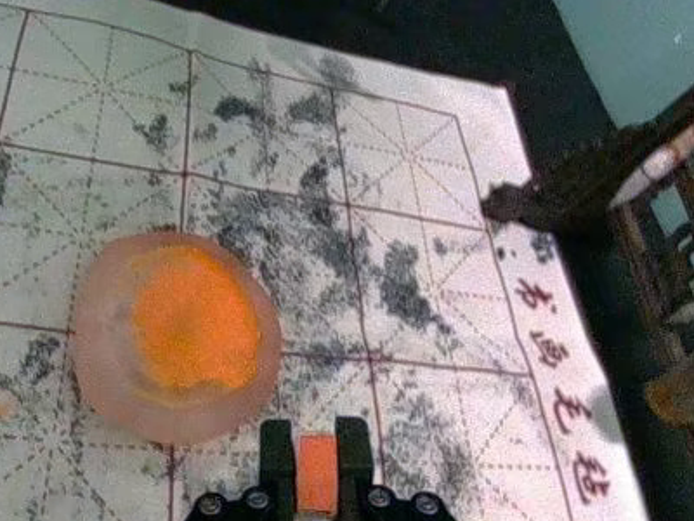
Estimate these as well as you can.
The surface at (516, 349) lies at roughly 398 mm from the camera.
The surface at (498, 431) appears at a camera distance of 363 mm.
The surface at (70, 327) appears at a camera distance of 297 mm.
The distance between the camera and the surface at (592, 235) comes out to 479 mm.
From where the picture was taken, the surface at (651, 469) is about 392 mm away.
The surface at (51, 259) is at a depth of 308 mm.
